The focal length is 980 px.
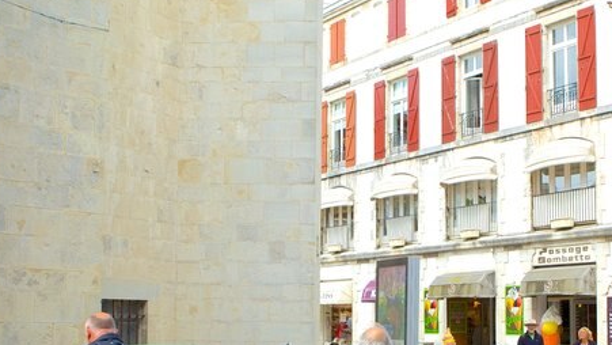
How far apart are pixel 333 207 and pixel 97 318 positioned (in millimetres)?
32134

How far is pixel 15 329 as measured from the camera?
11.4 metres

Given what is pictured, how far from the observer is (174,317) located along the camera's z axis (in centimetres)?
1430

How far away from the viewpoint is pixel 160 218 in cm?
1430

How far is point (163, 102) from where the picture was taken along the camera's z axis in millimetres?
14413

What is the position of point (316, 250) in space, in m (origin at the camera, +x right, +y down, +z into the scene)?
(0.17, 1.19, 14.87)

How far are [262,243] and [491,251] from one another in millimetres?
16380

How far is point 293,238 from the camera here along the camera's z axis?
14.9 metres

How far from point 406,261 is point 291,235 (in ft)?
15.3

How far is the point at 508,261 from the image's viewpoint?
2915cm

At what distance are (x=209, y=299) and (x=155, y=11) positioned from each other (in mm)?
4248

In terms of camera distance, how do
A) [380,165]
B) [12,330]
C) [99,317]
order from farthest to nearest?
[380,165]
[12,330]
[99,317]

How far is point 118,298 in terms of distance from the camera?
1347cm

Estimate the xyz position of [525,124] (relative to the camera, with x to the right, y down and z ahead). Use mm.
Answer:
(6543, -1439, 28737)

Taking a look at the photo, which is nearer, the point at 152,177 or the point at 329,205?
the point at 152,177

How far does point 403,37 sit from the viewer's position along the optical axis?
34475 mm

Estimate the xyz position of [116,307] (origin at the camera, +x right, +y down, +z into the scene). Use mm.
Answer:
(-2586, 1857, 13601)

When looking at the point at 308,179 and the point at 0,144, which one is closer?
the point at 0,144

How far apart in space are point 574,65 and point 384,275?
18537 millimetres

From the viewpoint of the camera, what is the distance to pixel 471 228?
30846mm

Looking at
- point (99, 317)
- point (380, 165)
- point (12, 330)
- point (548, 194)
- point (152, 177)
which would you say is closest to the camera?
point (99, 317)

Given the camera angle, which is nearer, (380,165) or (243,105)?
(243,105)

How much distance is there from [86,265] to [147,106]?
9.85ft
